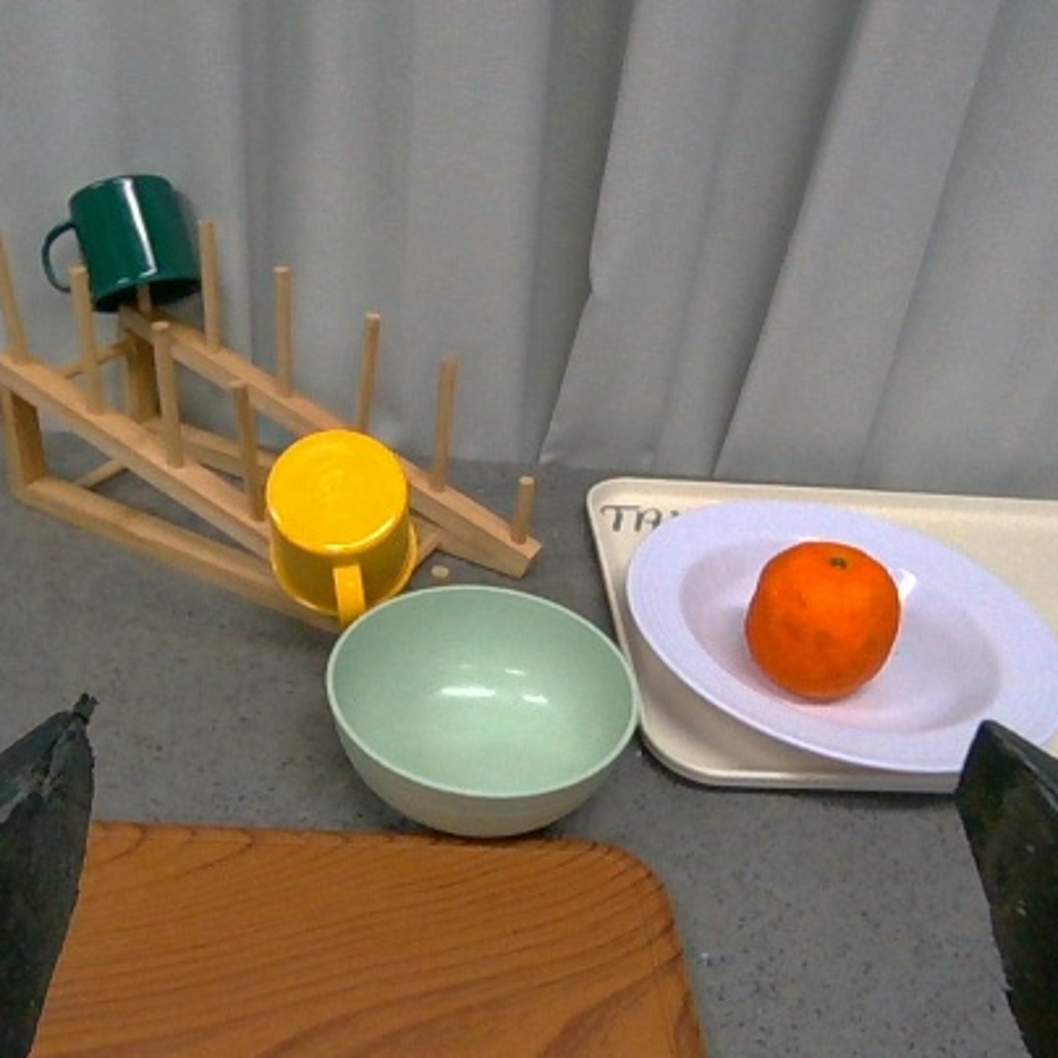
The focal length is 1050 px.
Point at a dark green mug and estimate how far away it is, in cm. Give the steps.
Pixel: (127, 218)
Endpoints: (101, 182), (127, 300)
Span in the image = √((127 - 101)² + (300 - 182)²) = 121 px
Physical span ≈ 7.1 cm
Depth = focal length · physical span / span in the image = 1050 · 7.1 / 121 = 61.6 cm
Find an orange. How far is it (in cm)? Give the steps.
Pixel: (820, 627)
Endpoints: (798, 695), (847, 546)
Span in the image = √((847 - 798)² + (695 - 546)²) = 157 px
Physical span ≈ 7.9 cm
Depth = focal length · physical span / span in the image = 1050 · 7.9 / 157 = 52.8 cm
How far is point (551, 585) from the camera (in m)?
0.63
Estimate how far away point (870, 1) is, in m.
0.57
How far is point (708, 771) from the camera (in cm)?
49.0
